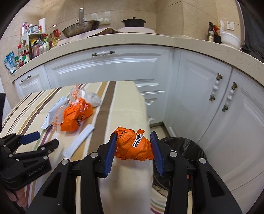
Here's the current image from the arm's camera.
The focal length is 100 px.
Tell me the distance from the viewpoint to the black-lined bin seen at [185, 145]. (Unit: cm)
roughly 44.0 centimeters
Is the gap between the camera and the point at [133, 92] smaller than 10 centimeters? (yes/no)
no
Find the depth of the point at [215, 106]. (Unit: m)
roughly 0.319 meters
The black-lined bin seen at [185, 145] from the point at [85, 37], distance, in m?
roughly 0.786 meters
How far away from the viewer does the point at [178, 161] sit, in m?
roughly 0.064 meters
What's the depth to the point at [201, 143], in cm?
roughly 42.7 centimeters
